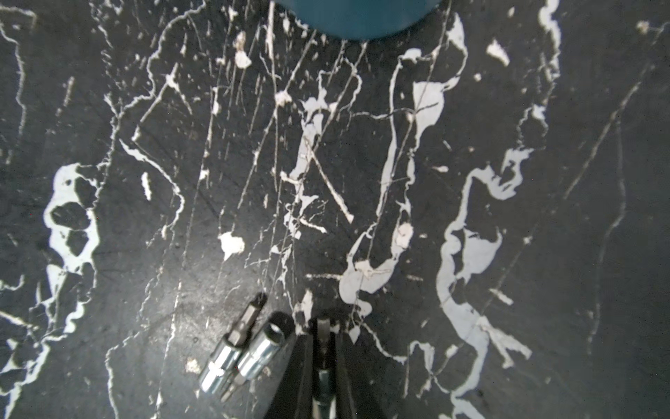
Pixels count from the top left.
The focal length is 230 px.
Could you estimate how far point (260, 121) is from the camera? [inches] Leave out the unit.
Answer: 4
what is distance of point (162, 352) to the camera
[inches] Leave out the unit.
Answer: 4
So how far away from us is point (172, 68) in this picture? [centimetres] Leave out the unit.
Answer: 10
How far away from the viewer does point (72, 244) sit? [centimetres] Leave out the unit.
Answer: 10
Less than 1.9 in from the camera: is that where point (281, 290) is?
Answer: No
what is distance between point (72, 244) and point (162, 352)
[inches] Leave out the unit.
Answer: 2
